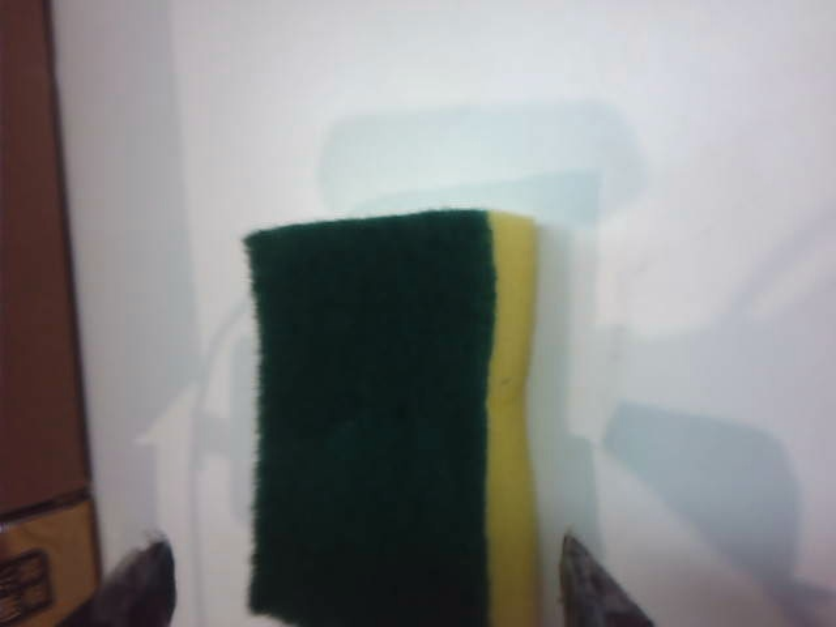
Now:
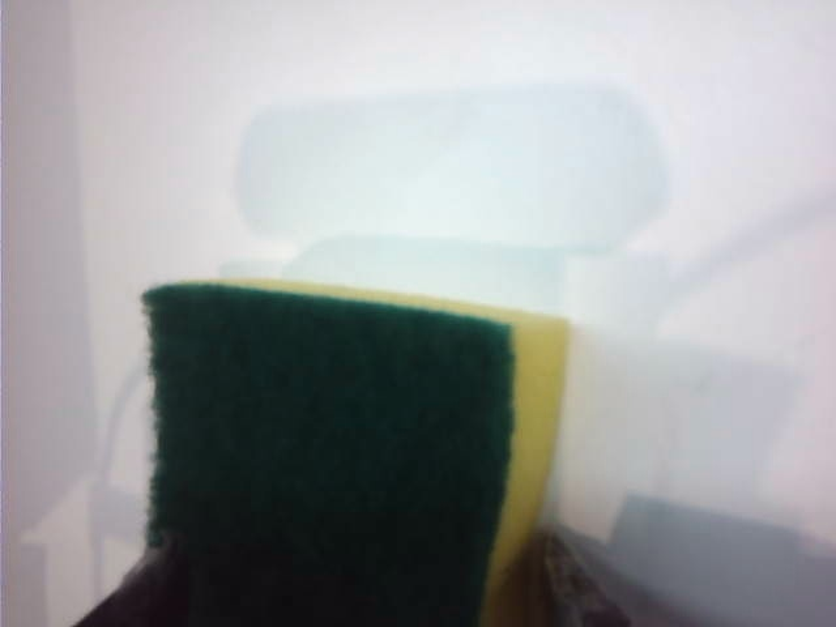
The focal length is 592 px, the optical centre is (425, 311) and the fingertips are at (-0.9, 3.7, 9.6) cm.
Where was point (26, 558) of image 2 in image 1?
[141, 454]
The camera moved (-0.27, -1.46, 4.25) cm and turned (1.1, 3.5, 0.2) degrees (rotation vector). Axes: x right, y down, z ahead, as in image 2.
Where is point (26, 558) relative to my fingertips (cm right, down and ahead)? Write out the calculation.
Same point in image 1: (141, 454)
Lens distortion: small
Corrected for the turn = (141, 454) rotated by (-1.1, -3.5, -0.2) degrees = (94, 472)
Parallax in y = 472 - 558 = -86 px
Pixels from centre = 472 - 311 = 161 px
Depth = (focal length * move down - pixels from centre * move ahead) / parallax = (592 * (-1.46) - 161 * 4.25) / (-86) = (-864.32 - 684.25) / (-86) = -1548.57 / (-86) = 18.0 cm
Right of the camera = (x - centre x) * depth / focal length = (26 - 425) * 18.0 / 592 = -12.1 cm
Down from the camera = (y - centre y) * depth / focal length = (558 - 311) * 18.0 / 592 = 7.5 cm
From the fingertips = (right, down, depth) - fingertips = (-12.1, 7.5, 18.0) - (-0.9, 3.7, 9.6) = (-11.2, 3.8, 8.4) cm
Between the fingers? no
